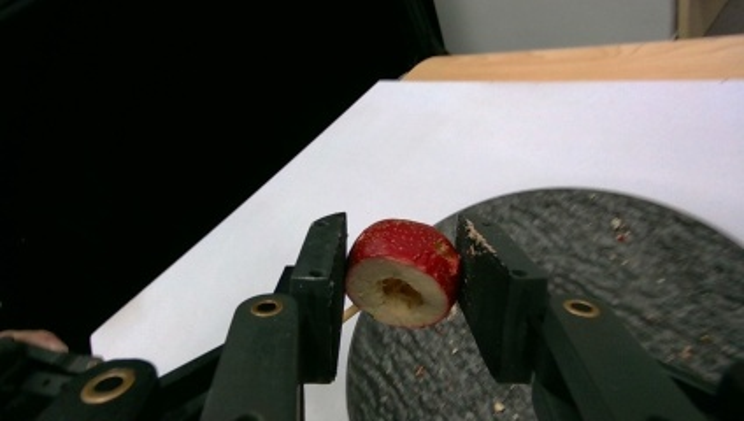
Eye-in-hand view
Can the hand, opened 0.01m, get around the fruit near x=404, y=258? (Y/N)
N
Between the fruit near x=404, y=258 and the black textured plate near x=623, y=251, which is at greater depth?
black textured plate
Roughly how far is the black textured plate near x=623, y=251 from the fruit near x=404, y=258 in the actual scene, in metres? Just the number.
0.178
